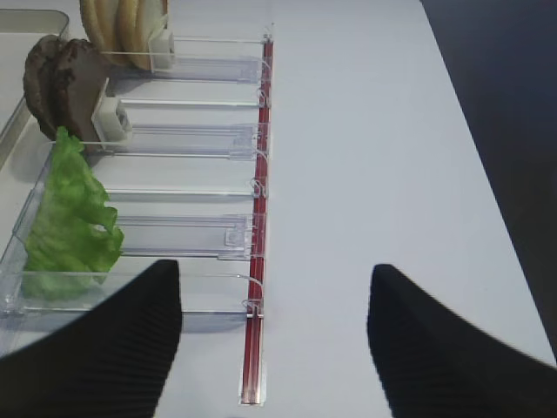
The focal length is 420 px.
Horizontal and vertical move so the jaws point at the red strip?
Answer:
Left: 17 millimetres, then down: 124 millimetres.
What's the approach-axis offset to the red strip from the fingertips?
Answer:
136 millimetres.
